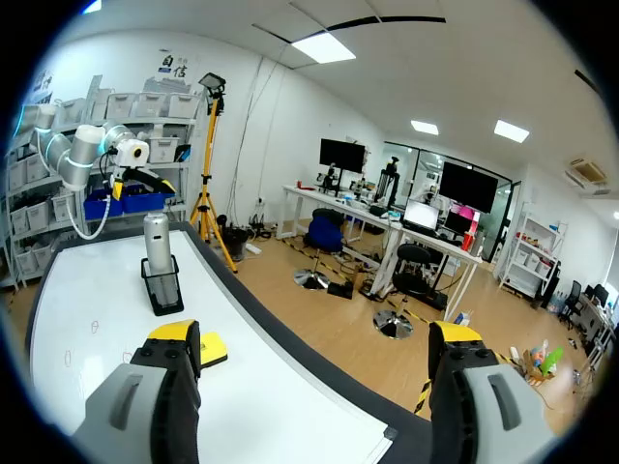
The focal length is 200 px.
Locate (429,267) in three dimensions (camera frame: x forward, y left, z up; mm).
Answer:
(2591, -1664, -443)

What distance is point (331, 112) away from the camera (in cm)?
344.4

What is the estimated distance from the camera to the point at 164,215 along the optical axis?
29.5 cm

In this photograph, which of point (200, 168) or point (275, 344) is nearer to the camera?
point (275, 344)

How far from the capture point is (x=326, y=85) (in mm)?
2952

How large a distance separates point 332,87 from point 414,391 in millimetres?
4285

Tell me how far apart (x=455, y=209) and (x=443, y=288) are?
1.211 m

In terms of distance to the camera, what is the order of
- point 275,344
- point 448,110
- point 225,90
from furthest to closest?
point 448,110
point 225,90
point 275,344

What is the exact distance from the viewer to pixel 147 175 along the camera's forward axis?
1.168ft

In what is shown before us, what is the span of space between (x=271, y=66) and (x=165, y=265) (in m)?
3.174

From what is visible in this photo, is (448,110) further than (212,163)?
Yes

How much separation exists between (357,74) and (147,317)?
135.88 inches

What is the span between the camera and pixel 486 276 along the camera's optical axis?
300.4 centimetres

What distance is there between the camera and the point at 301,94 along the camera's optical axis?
2.777m

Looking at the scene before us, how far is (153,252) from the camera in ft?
0.926

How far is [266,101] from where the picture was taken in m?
2.407

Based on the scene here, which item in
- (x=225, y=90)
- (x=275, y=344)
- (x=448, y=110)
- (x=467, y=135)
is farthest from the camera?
(x=467, y=135)

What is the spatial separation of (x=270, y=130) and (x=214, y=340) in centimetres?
300.6

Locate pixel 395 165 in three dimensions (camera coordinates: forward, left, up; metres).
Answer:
(3.908, -1.705, 1.502)

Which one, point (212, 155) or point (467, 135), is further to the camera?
point (467, 135)

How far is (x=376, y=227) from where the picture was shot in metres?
4.297

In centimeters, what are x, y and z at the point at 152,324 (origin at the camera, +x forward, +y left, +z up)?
(27.5, 31.5, -17.0)

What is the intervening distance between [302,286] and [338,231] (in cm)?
62.5
